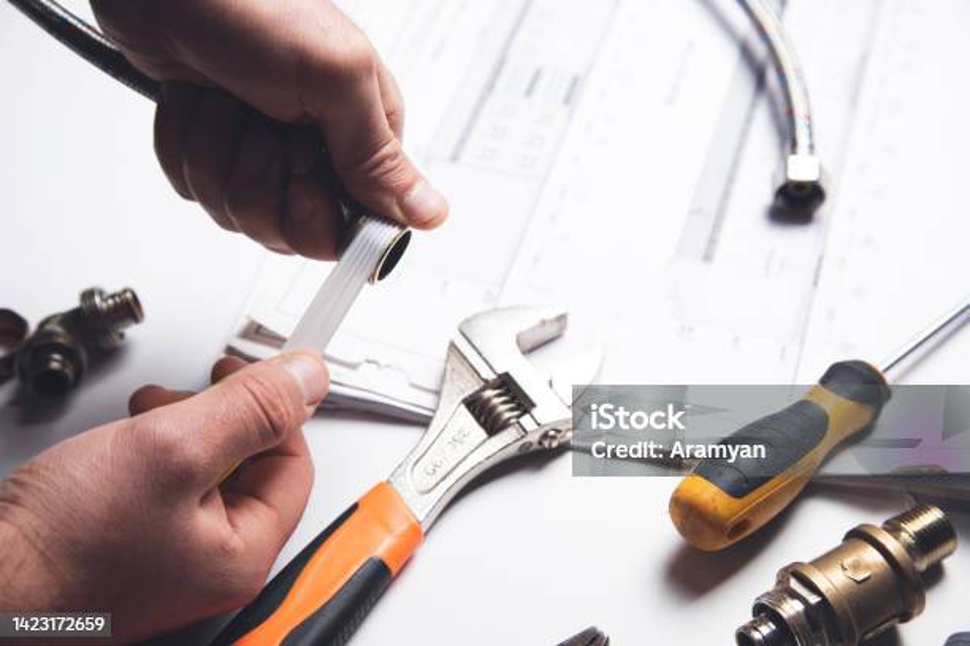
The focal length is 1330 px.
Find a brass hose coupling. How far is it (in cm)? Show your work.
Pixel: (75, 341)
Edges: (21, 382), (133, 293)
Size in pixels = √((133 − 21)² + (382 − 293)²) = 143 px
True size ≈ 5.8 cm
Depth = focal length × true size ÷ size in pixels = 1330 × 5.8 ÷ 143 = 53.9 cm
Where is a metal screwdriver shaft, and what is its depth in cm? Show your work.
Pixel: (926, 341)
Edges: (883, 374), (969, 304)
Size in pixels = √((969 − 883)² + (374 − 304)²) = 111 px
True size ≈ 4.5 cm
Depth = focal length × true size ÷ size in pixels = 1330 × 4.5 ÷ 111 = 53.9 cm
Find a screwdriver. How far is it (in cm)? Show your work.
Pixel: (791, 447)
Edges: (680, 532), (969, 301)
Size in pixels = √((969 − 680)² + (532 − 301)²) = 370 px
True size ≈ 13.4 cm
Depth = focal length × true size ÷ size in pixels = 1330 × 13.4 ÷ 370 = 48.2 cm
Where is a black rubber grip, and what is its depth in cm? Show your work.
Pixel: (777, 447)
Edges: (712, 483), (824, 412)
Size in pixels = √((824 − 712)² + (483 − 412)²) = 133 px
True size ≈ 4.8 cm
Depth = focal length × true size ÷ size in pixels = 1330 × 4.8 ÷ 133 = 48.0 cm
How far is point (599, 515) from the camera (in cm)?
50.7
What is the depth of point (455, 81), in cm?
65.6
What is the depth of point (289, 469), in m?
0.499
